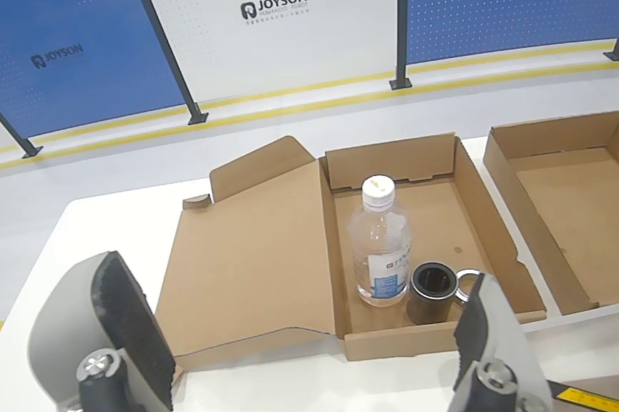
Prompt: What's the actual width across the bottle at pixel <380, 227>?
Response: 6.2 centimeters

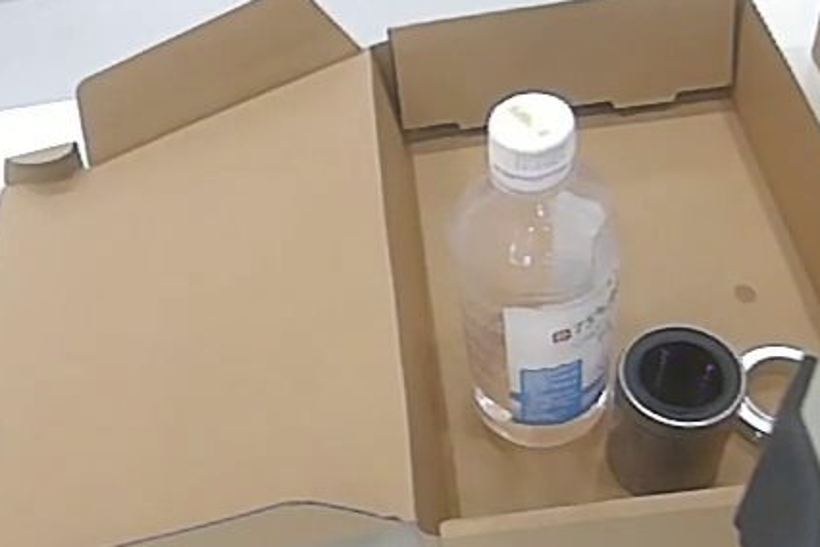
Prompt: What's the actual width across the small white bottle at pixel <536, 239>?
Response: 6.0 centimeters

